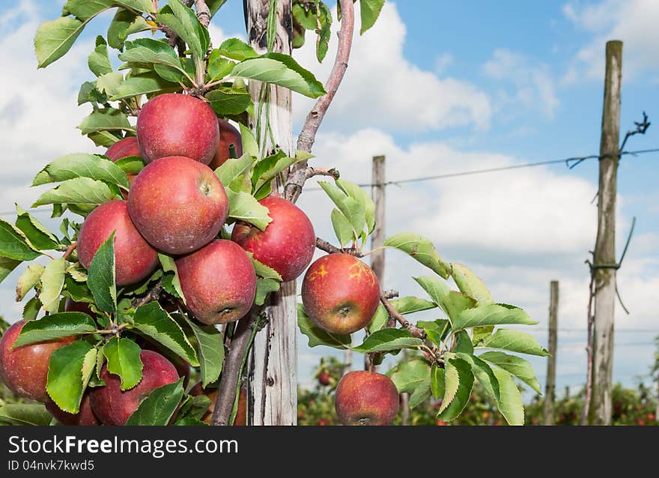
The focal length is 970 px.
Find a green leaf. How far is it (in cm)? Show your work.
Position in the image: (82, 170)
Edge pixels: (41, 170), (125, 173)
Apparent size = √((125 - 41)² + (173 - 170)²) = 84 px
Actual size ≈ 7.0 cm
Depth = focal length · actual size / apparent size = 970 · 7.0 / 84 = 80.8 cm
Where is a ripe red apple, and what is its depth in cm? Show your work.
Position in the image: (177, 204)
Edge pixels: (135, 179), (219, 228)
Apparent size = √((219 - 135)² + (228 - 179)²) = 97 px
Actual size ≈ 7.7 cm
Depth = focal length · actual size / apparent size = 970 · 7.7 / 97 = 77.0 cm
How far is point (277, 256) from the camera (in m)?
0.833
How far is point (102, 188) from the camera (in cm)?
80.8
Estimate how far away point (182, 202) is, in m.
0.758
